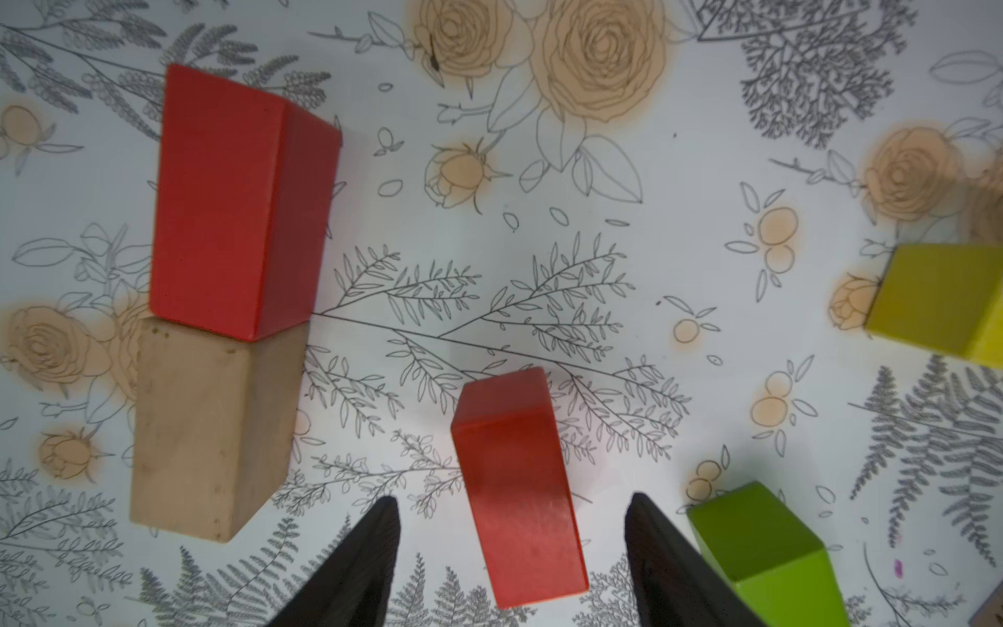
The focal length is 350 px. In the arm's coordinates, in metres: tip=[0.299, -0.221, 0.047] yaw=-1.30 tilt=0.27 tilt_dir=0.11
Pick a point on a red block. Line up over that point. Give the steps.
Red block: pixel (248, 153)
Going straight down, the gripper lands at: (506, 491)
Offset right in the image ≈ -0.061 m
Offset up in the image ≈ 0.086 m
Image right, in the arm's axes = (cos(yaw), sin(yaw)) = (cos(-1.30), sin(-1.30)) = (0.267, -0.964)
Image up, in the arm's axes = (-sin(yaw), cos(yaw)) = (0.964, 0.267)
Move = offset right × image right + offset up × image up = -0.061 × (0.267, -0.964) + 0.086 × (0.964, 0.267) = (0.067, 0.082) m
Goal = tip + move = (0.299, -0.221) + (0.067, 0.082) = (0.366, -0.139) m
Length of the move = √(0.067² + 0.082²) = 0.106 m
Lined up already (within 0.02 m)? 0.106 ≥ 0.02, so no
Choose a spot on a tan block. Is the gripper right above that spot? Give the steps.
Tan block: pixel (217, 399)
Going straight down, the gripper lands at: (506, 491)
Offset right in the image ≈ -0.077 m
Offset up in the image ≈ 0.028 m
Image right, in the arm's axes = (cos(yaw), sin(yaw)) = (cos(-1.30), sin(-1.30)) = (0.267, -0.964)
Image up, in the arm's axes = (-sin(yaw), cos(yaw)) = (0.964, 0.267)
Move = offset right × image right + offset up × image up = -0.077 × (0.267, -0.964) + 0.028 × (0.964, 0.267) = (0.006, 0.082) m
Goal = tip + move = (0.299, -0.221) + (0.006, 0.082) = (0.305, -0.139) m
Length of the move = √(0.006² + 0.082²) = 0.082 m
Lined up (within 0.02 m)? 0.082 ≥ 0.02, so no
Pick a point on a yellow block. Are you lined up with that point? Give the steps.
Yellow block: pixel (921, 308)
Going straight down, the gripper lands at: (506, 491)
Offset right in the image ≈ 0.124 m
Offset up in the image ≈ 0.047 m
Image right, in the arm's axes = (cos(yaw), sin(yaw)) = (cos(-1.30), sin(-1.30)) = (0.267, -0.964)
Image up, in the arm's axes = (-sin(yaw), cos(yaw)) = (0.964, 0.267)
Move = offset right × image right + offset up × image up = 0.124 × (0.267, -0.964) + 0.047 × (0.964, 0.267) = (0.078, -0.107) m
Goal = tip + move = (0.299, -0.221) + (0.078, -0.107) = (0.377, -0.328) m
Length of the move = √(0.078² + (-0.107)²) = 0.132 m
Lined up (within 0.02 m)? 0.132 ≥ 0.02, so no
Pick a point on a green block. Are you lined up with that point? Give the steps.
Green block: pixel (760, 547)
Going straight down, the gripper lands at: (506, 491)
Offset right in the image ≈ 0.081 m
Offset up in the image ≈ -0.023 m
Image right, in the arm's axes = (cos(yaw), sin(yaw)) = (cos(-1.30), sin(-1.30)) = (0.267, -0.964)
Image up, in the arm's axes = (-sin(yaw), cos(yaw)) = (0.964, 0.267)
Move = offset right × image right + offset up × image up = 0.081 × (0.267, -0.964) + (-0.023) × (0.964, 0.267) = (-0.001, -0.084) m
Goal = tip + move = (0.299, -0.221) + (-0.001, -0.084) = (0.298, -0.305) m
Length of the move = √((-0.001)² + (-0.084)²) = 0.084 m
Lined up (within 0.02 m)? 0.084 ≥ 0.02, so no
